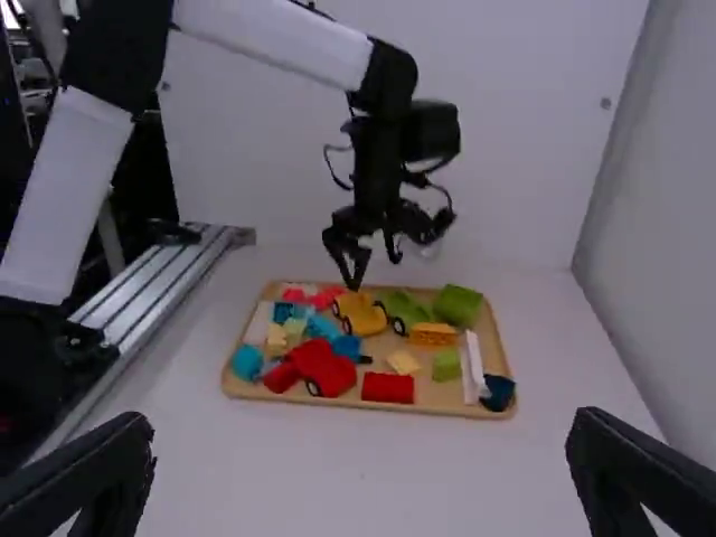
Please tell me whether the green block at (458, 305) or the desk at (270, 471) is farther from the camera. The green block.
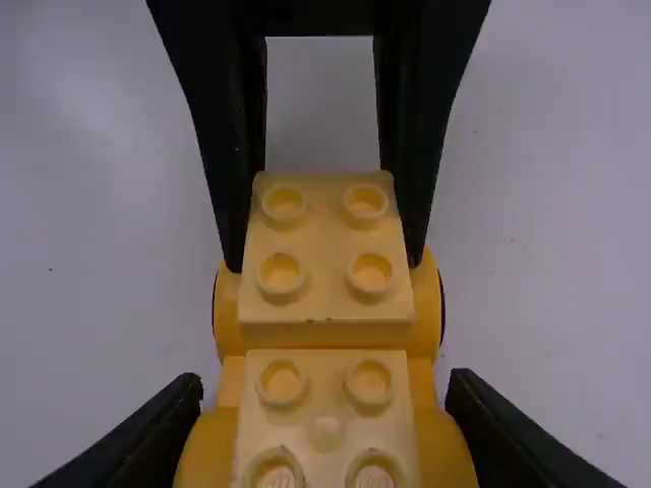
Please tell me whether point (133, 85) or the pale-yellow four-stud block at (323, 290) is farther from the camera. Point (133, 85).
